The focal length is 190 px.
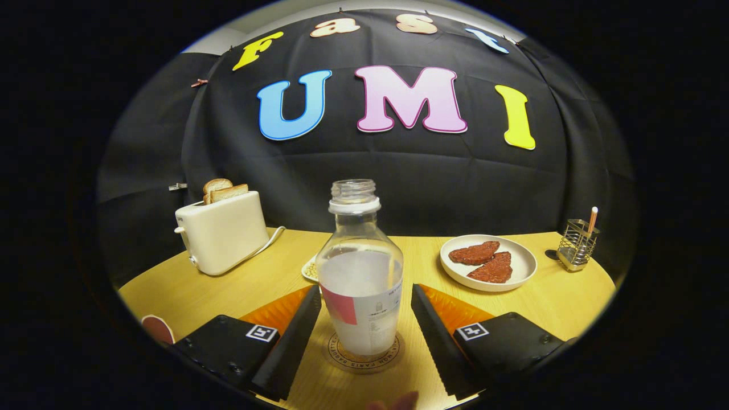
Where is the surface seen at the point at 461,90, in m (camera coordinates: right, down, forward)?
(0.299, -0.455, 0.423)

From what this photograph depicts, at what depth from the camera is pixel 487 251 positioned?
10.78 inches

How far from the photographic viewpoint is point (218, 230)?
28.1 centimetres

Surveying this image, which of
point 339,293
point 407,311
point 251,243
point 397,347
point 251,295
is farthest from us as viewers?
point 251,243

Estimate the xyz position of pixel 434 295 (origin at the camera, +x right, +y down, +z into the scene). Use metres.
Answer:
(0.048, 0.070, 0.119)

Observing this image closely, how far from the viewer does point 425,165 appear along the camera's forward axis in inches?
20.53

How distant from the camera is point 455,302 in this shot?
0.104 meters

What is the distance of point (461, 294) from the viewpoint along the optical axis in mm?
198

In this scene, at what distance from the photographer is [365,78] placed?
1.507 ft

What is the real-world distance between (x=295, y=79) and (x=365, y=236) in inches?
29.91

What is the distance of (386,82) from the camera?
456mm

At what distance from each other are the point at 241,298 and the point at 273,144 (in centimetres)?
59.1

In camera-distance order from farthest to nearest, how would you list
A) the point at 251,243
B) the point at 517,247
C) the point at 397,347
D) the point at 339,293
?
the point at 251,243 > the point at 517,247 > the point at 397,347 > the point at 339,293

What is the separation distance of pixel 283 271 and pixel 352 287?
10.96 inches

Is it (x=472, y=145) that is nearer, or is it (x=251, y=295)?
(x=251, y=295)

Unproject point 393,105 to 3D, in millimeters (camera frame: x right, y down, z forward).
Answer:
(74, -374, 480)

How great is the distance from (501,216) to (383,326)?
0.607 meters

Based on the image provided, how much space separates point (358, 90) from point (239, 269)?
26.20 inches

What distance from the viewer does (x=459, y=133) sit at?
1.550ft

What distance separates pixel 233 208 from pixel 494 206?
0.729 metres

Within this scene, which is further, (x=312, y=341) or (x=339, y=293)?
(x=312, y=341)

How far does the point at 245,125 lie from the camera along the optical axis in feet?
1.882

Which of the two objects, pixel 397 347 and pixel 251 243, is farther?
pixel 251 243
